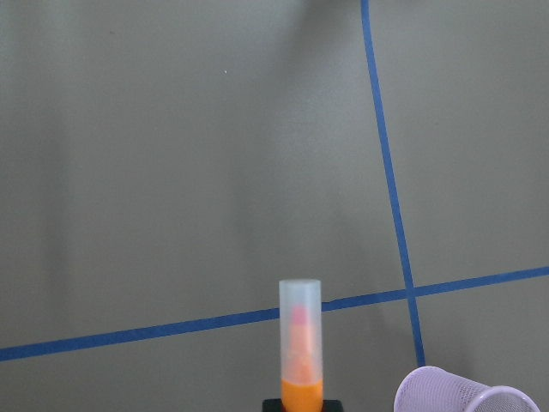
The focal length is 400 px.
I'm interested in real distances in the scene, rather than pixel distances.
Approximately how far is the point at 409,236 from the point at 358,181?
0.083 metres

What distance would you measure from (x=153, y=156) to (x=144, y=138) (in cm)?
1.9

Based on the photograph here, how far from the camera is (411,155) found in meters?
0.452

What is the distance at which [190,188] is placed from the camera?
0.382m

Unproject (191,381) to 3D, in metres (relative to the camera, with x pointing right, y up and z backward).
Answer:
(-0.074, -0.155, -0.356)

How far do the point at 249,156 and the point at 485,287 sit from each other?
0.306 metres

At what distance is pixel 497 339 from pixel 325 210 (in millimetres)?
246

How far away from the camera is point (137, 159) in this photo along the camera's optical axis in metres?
0.373

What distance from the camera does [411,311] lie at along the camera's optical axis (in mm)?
423

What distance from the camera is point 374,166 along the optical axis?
0.438 metres

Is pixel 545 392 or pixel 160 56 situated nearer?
pixel 160 56

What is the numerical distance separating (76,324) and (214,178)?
17.6 centimetres

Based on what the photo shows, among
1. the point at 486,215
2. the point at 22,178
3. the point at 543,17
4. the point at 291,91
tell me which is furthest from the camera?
the point at 543,17

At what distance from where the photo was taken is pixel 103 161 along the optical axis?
1.198 ft

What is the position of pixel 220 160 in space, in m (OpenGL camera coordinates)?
(-0.053, 0.047, -0.394)

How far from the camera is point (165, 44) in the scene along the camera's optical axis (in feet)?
1.302

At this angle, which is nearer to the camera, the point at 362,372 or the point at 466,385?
the point at 466,385

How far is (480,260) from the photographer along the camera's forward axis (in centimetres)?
45.6

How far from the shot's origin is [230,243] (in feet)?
1.261

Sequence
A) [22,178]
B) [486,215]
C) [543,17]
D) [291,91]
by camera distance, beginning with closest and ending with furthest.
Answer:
[22,178], [291,91], [486,215], [543,17]

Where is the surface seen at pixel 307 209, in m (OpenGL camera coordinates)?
(0.034, -0.001, -0.410)

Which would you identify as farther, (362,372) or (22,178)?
(362,372)

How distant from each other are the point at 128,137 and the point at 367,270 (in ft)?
0.895
